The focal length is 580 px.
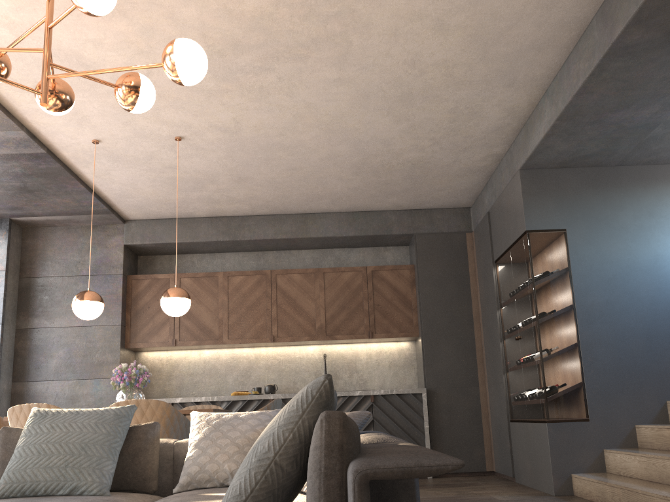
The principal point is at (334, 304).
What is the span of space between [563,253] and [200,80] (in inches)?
140

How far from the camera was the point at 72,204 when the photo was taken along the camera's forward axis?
6.15m

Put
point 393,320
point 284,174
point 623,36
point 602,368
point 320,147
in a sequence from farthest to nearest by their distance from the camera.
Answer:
point 393,320 → point 284,174 → point 320,147 → point 602,368 → point 623,36

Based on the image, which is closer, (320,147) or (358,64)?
(358,64)

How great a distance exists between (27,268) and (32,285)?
8.4 inches

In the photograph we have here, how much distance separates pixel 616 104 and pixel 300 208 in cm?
354

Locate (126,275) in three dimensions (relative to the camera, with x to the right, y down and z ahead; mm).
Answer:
(-2450, -334, 6794)

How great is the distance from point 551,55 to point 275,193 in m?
3.12

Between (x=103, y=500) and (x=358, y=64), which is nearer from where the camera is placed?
(x=103, y=500)

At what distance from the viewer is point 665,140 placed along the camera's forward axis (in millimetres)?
4646

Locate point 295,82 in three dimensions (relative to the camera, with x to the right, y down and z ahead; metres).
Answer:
(-0.28, -1.60, 4.16)

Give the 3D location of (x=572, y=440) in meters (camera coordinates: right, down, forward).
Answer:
(1.90, 1.10, 4.63)

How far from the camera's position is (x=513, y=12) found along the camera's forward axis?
11.6 feet

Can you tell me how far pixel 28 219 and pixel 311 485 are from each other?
20.8 ft

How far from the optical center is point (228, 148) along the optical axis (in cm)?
512

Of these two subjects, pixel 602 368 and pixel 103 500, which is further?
pixel 602 368

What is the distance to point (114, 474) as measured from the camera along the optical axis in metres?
2.76

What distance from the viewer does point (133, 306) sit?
22.1 ft

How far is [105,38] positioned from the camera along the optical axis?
11.9ft

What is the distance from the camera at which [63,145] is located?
495 centimetres

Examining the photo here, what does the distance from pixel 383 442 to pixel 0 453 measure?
1.94 metres

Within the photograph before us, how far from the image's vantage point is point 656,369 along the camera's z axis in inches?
187

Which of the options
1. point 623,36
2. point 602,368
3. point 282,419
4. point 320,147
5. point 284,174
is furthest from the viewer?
point 284,174
